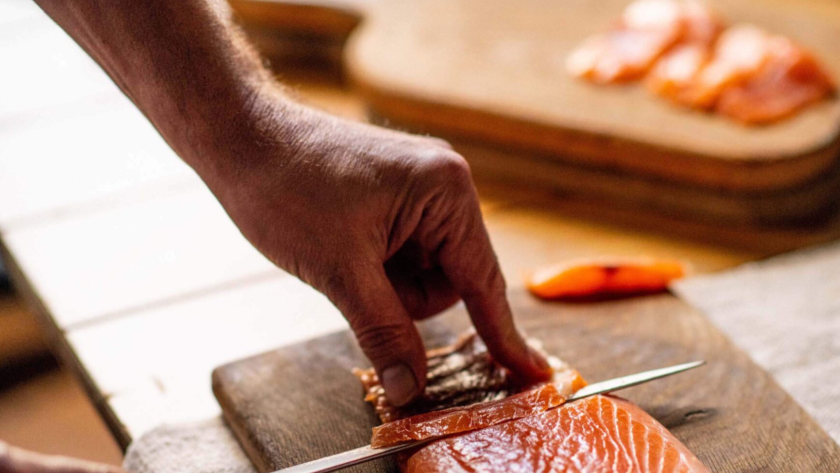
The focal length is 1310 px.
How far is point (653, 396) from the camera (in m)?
0.56
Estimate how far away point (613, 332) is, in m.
0.60
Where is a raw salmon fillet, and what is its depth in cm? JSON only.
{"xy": [460, 388], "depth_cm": 55.9}
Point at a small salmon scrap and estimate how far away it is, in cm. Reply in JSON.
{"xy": [602, 277], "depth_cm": 63.1}
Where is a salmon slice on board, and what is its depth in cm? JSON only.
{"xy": [757, 77], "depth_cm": 73.8}
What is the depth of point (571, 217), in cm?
76.1
